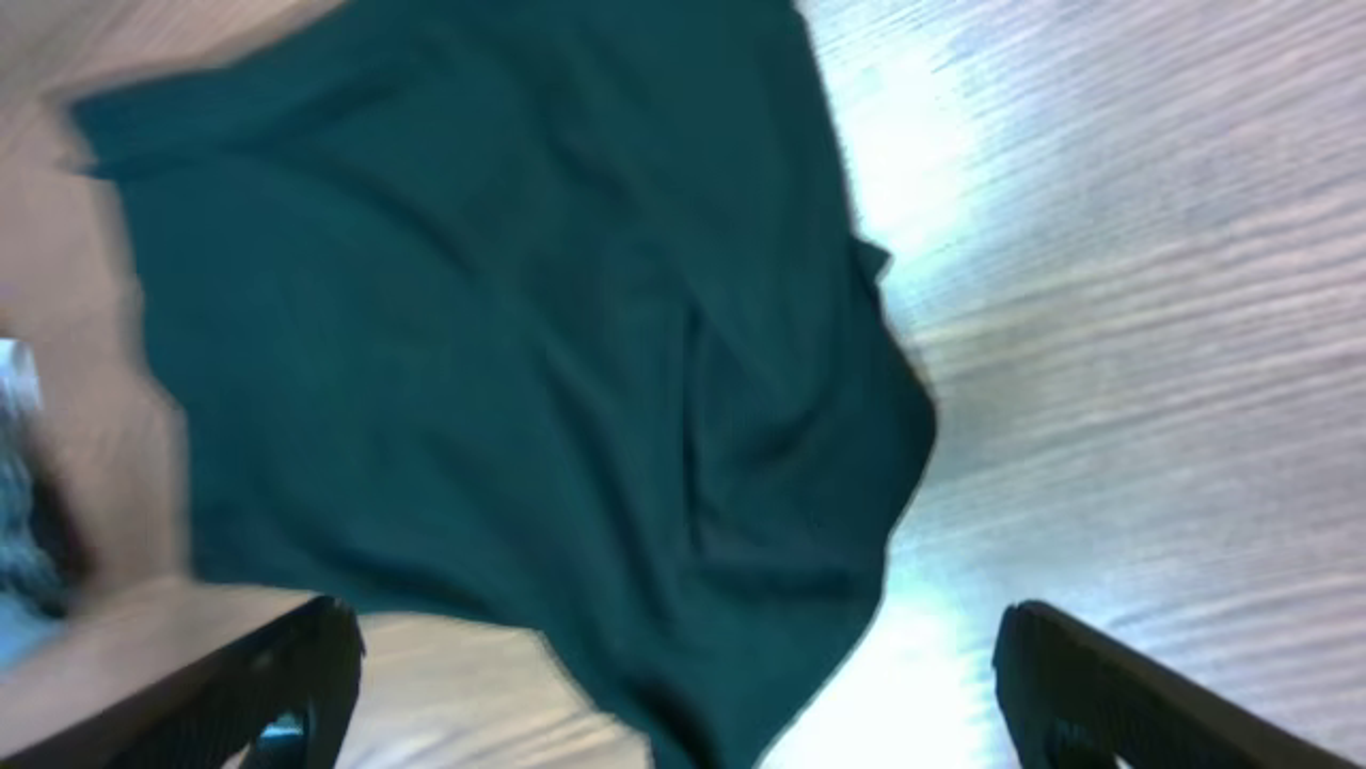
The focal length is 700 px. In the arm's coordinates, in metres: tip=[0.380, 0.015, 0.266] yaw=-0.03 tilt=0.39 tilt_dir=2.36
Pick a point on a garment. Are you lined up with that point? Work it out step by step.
Garment: pixel (523, 355)
Going straight down, the gripper lands at: (830, 369)
Gap right in the picture ≈ -0.174 m
Gap up in the picture ≈ -0.001 m
Picture right, in the arm's axes = (cos(yaw), sin(yaw)) = (cos(-0.03), sin(-0.03)) = (1.000, -0.030)
Picture up, in the arm's axes = (-sin(yaw), cos(yaw)) = (0.030, 1.000)
Move = gap right × picture right + gap up × picture up = -0.174 × (1.000, -0.030) + (-0.001) × (0.030, 1.000) = (-0.174, 0.004) m
New position = tip + move = (0.380, 0.015) + (-0.174, 0.004) = (0.206, 0.019) m
Distance to move = √((-0.174)² + 0.004²) = 0.174 m
Lined up (within 0.02 m)? 0.174 ≥ 0.02, so no
